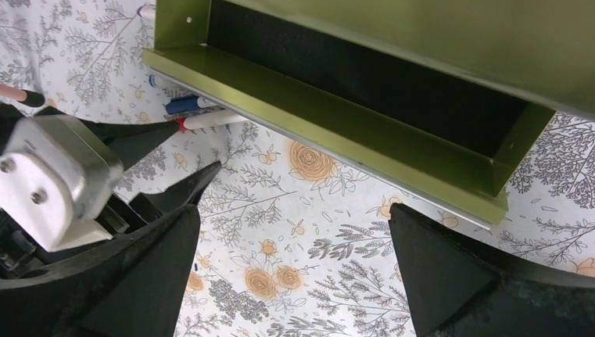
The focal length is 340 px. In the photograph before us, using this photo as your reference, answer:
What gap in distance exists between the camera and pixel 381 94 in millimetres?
234

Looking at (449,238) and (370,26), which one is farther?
(449,238)

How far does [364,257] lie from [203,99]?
204 millimetres

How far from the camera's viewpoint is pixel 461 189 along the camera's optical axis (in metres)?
0.17

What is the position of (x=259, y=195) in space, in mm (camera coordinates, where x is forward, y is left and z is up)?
(332, 37, -27)

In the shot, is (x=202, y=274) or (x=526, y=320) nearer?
(x=526, y=320)

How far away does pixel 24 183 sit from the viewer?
142 millimetres

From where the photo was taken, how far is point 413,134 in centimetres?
22.4

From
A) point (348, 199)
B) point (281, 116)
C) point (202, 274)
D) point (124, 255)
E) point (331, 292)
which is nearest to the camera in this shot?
point (124, 255)

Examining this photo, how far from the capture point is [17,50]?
1.371 feet

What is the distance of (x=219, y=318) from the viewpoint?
43.7cm

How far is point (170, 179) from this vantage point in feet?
1.25

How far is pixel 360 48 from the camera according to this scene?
22.9 cm

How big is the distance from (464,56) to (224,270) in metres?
0.38

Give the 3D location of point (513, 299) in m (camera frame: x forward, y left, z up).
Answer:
(0.065, -0.042, -0.025)

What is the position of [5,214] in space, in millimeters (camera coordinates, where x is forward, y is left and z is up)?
(202, 177, -28)

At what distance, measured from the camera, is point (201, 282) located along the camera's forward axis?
1.396 feet

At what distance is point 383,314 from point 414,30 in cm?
30.8

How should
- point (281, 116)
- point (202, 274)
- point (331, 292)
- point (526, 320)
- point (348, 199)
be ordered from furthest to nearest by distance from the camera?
point (202, 274) > point (331, 292) > point (348, 199) > point (281, 116) > point (526, 320)

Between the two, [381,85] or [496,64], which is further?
[381,85]

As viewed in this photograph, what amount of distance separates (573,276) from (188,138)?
32.8 centimetres

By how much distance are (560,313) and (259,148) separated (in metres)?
0.27

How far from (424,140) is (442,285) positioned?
140 mm
